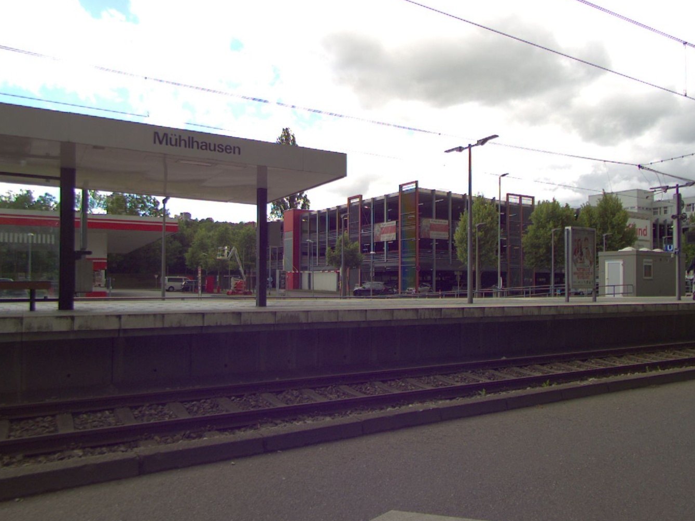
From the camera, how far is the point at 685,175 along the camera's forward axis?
24170 millimetres

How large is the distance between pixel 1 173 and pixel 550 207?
1951 inches

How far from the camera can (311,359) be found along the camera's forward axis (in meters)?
9.30

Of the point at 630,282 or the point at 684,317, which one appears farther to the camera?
the point at 630,282

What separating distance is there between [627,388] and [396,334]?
4.36m

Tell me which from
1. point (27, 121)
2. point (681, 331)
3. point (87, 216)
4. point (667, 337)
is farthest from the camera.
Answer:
point (87, 216)

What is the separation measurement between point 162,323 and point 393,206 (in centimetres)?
6167

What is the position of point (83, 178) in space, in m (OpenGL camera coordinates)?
(-5.23, 1.57, -9.79)

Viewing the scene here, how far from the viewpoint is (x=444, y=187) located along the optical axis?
5689 cm

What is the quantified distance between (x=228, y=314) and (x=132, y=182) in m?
4.39

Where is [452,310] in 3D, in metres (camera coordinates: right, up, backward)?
(2.08, -0.96, -10.36)

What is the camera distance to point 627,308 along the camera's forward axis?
13999 millimetres

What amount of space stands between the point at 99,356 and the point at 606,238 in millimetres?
58343

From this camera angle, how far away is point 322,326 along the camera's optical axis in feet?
31.0

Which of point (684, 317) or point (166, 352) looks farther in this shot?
point (684, 317)

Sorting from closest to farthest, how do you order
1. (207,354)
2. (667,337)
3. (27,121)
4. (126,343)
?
1. (27,121)
2. (126,343)
3. (207,354)
4. (667,337)

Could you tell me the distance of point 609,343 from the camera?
12.1 m

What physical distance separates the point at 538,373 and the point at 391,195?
173 ft

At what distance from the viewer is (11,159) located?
811cm

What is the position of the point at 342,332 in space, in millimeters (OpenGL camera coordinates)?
(-108, -1325, -9737)

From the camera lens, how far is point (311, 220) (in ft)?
251

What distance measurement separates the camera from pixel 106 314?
6.82m

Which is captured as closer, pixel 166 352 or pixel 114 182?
pixel 166 352
